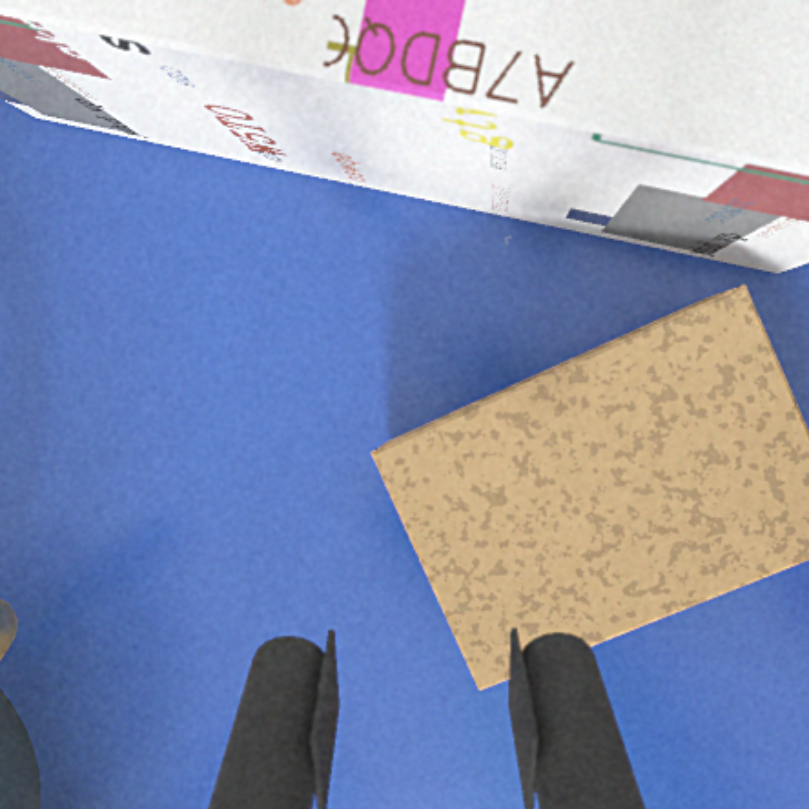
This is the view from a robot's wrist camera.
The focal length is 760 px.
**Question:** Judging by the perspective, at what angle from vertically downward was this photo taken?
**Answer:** Roughly 7 deg.

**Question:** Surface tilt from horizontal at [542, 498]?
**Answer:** Roughly 0 deg.

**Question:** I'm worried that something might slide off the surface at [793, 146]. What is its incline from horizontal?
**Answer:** Roughly 0 deg.

